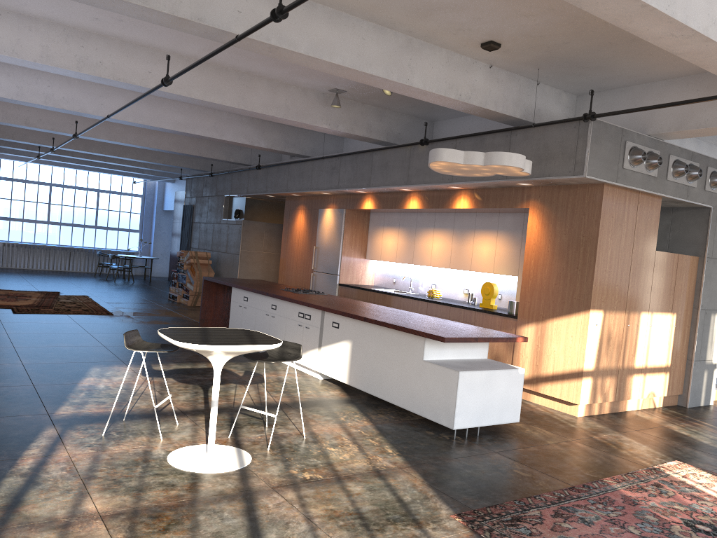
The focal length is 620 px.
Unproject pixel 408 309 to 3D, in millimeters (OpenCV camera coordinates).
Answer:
(377, 436, 9858)

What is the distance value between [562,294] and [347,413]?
117 inches

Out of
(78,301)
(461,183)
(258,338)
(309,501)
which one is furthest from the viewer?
(78,301)

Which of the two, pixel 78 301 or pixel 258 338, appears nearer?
pixel 258 338

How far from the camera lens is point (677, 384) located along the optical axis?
27.4ft

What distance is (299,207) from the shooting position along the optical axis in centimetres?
1307

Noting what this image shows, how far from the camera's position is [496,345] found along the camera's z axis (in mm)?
8280

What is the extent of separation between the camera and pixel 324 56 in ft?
19.5

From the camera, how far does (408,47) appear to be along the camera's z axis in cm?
649

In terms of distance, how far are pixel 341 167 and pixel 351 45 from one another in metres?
4.75

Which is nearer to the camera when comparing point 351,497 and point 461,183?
point 351,497

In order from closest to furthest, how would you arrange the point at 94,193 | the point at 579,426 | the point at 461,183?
the point at 579,426, the point at 461,183, the point at 94,193

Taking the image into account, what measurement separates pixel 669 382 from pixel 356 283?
5.77 metres

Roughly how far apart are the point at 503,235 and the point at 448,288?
5.34ft

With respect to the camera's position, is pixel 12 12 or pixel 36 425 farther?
pixel 12 12

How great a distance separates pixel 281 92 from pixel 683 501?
7.07 metres

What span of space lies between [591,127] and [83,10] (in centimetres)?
560

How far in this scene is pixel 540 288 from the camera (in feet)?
25.3

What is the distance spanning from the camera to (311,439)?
5.44 m

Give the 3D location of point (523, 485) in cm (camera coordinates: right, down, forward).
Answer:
(108, 157, 481)

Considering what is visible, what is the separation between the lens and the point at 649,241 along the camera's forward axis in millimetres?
7653

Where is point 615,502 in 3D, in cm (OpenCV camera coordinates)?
(171, 163, 459)

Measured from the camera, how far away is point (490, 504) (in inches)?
171
